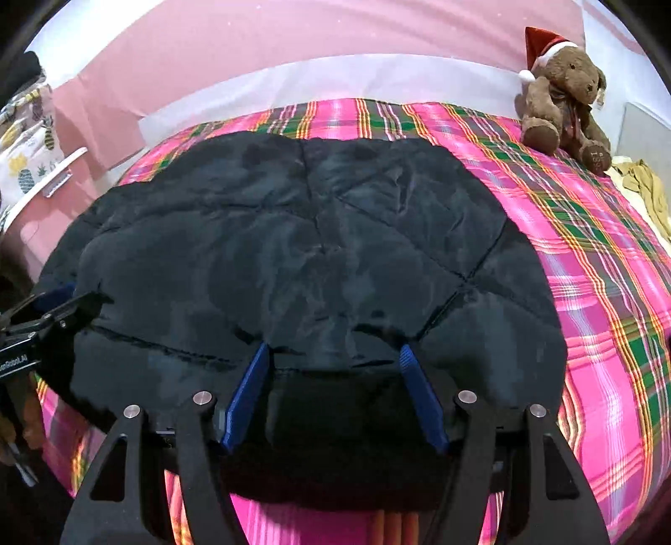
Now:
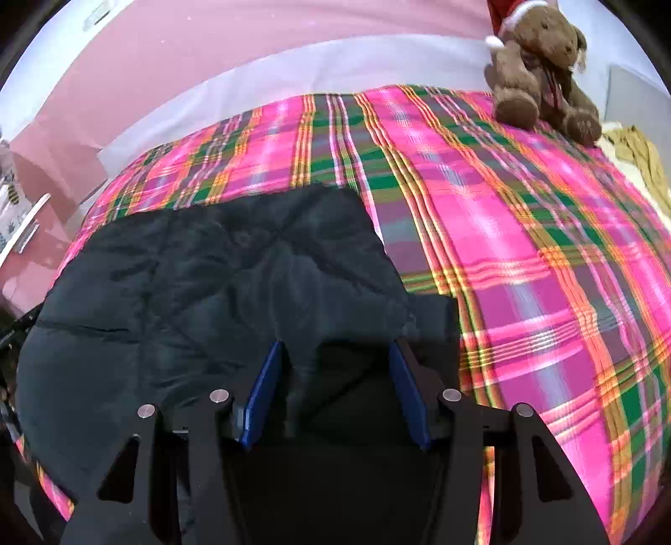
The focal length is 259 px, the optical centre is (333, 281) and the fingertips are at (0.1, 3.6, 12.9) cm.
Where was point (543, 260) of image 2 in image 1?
[564, 243]
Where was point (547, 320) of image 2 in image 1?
[570, 279]
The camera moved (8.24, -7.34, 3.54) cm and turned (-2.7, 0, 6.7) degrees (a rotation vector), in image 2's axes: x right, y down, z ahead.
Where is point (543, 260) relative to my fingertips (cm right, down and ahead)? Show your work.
Match in image 1: (564, 243)
Lens distortion: too large to triangulate
Estimated depth ≈ 18.9 cm
Right of the camera ≈ 20.4 cm
Down from the camera ≈ -2.0 cm
Offset = (right, down, depth) - fingertips = (20.4, -2.0, 18.9) - (0.1, 3.6, 12.9) = (20.3, -5.6, 6.0) cm
Between the fingers? no
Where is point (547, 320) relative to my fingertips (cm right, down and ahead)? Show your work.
Match in image 1: (570, 279)
Lens distortion: too large to triangulate
Estimated depth ≈ 15.6 cm
Right of the camera ≈ 17.6 cm
Down from the camera ≈ 3.2 cm
Offset = (right, down, depth) - fingertips = (17.6, 3.2, 15.6) - (0.1, 3.6, 12.9) = (17.5, -0.4, 2.7) cm
Between the fingers? no
